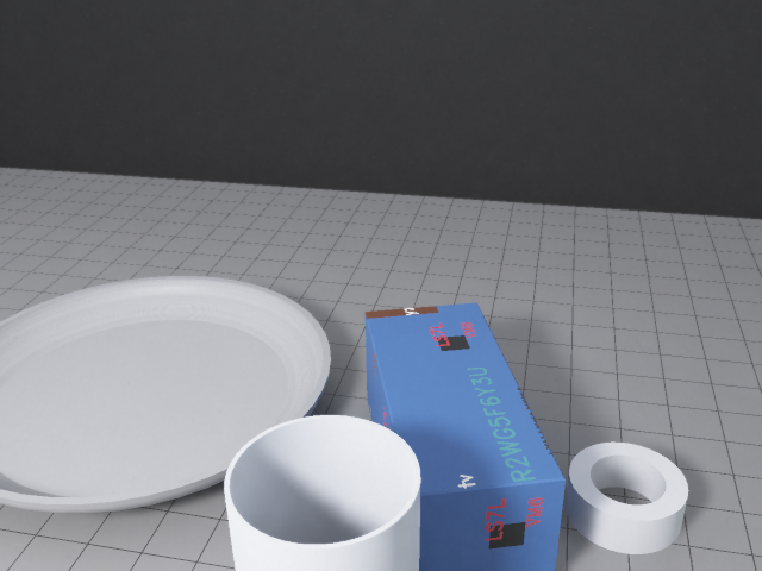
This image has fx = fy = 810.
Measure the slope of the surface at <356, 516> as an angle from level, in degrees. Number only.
89
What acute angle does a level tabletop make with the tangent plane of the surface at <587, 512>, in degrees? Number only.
89
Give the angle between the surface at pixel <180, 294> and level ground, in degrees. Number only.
46
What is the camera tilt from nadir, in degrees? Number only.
62
